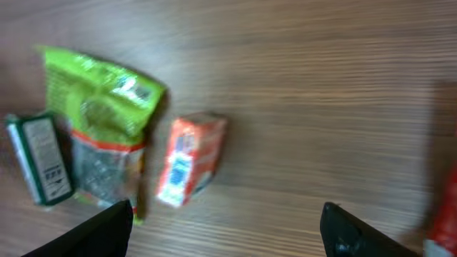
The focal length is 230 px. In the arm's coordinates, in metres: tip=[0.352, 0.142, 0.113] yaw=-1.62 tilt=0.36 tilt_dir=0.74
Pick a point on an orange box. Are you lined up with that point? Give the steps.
Orange box: at (191, 160)
Spot straight below the gripper: (261, 142)
Error right in the image ≈ -0.048 m
Error up in the image ≈ -0.005 m
Image right, in the arm's axes = (cos(yaw), sin(yaw)) = (cos(-1.62), sin(-1.62)) = (-0.049, -0.999)
Image up, in the arm's axes = (-sin(yaw), cos(yaw)) = (0.999, -0.049)
Move = error right × image right + error up × image up = -0.048 × (-0.049, -0.999) + (-0.005) × (0.999, -0.049) = (-0.003, 0.048) m
New position = tip + move = (0.352, 0.142) + (-0.003, 0.048) = (0.349, 0.190) m
Length of the move = √((-0.003)² + 0.048²) = 0.048 m
Lined up (within 0.02 m)? 0.048 ≥ 0.02, so no
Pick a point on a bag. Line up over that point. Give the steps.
Bag: at (101, 93)
Spot straight below the gripper: (261, 142)
Error right in the image ≈ -0.154 m
Error up in the image ≈ 0.043 m
Image right, in the arm's axes = (cos(yaw), sin(yaw)) = (cos(-1.62), sin(-1.62)) = (-0.049, -0.999)
Image up, in the arm's axes = (-sin(yaw), cos(yaw)) = (0.999, -0.049)
Move = error right × image right + error up × image up = -0.154 × (-0.049, -0.999) + 0.043 × (0.999, -0.049) = (0.051, 0.152) m
New position = tip + move = (0.352, 0.142) + (0.051, 0.152) = (0.403, 0.294) m
Length of the move = √(0.051² + 0.152²) = 0.160 m
Lined up before the move (within 0.02 m)? 0.160 ≥ 0.02, so no
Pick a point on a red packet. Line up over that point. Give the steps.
Red packet: at (443, 215)
Spot straight below the gripper: (261, 142)
Error right in the image ≈ 0.146 m
Error up in the image ≈ -0.048 m
Image right, in the arm's axes = (cos(yaw), sin(yaw)) = (cos(-1.62), sin(-1.62)) = (-0.049, -0.999)
Image up, in the arm's axes = (-sin(yaw), cos(yaw)) = (0.999, -0.049)
Move = error right × image right + error up × image up = 0.146 × (-0.049, -0.999) + (-0.048) × (0.999, -0.049) = (-0.055, -0.144) m
New position = tip + move = (0.352, 0.142) + (-0.055, -0.144) = (0.297, -0.002) m
Length of the move = √((-0.055)² + (-0.144)²) = 0.154 m
Lined up before the move (within 0.02 m)? 0.154 ≥ 0.02, so no
